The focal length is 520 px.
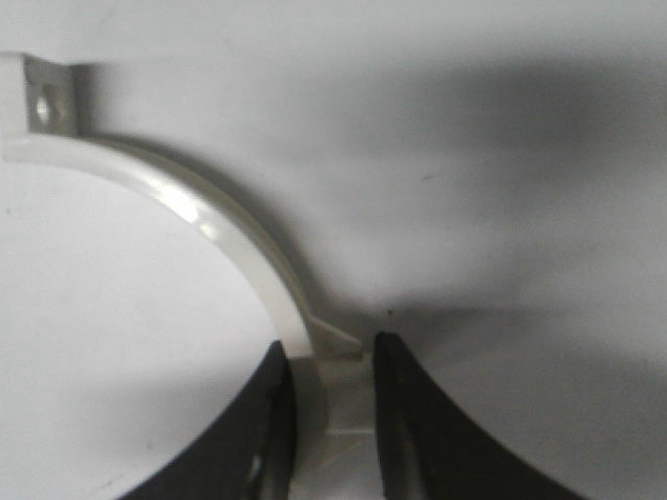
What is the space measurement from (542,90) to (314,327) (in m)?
0.080

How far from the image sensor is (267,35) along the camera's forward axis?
12.2 centimetres

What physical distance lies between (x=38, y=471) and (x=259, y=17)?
0.129 metres

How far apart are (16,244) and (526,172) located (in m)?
0.128

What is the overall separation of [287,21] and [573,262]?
9.3 centimetres

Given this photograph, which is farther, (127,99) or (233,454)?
(127,99)

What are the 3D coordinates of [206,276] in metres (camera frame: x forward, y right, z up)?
(0.132, -0.032, -0.007)

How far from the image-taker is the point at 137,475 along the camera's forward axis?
0.459 ft

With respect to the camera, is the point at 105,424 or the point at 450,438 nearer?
the point at 450,438

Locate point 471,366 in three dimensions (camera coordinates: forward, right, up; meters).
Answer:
(0.138, 0.036, -0.031)

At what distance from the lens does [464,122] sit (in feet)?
0.419

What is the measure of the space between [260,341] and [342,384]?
2.8 centimetres

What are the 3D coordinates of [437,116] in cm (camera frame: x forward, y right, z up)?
(12.7, 2.5, 3.3)

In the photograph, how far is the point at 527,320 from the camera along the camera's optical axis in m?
0.136

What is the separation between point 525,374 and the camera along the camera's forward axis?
13.9cm

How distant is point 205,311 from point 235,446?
2.49 inches

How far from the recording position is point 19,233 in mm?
129

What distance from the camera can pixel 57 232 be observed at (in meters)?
0.129

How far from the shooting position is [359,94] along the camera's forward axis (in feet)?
0.412

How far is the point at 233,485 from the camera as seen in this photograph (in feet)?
0.212

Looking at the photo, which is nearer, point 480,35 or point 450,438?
point 450,438
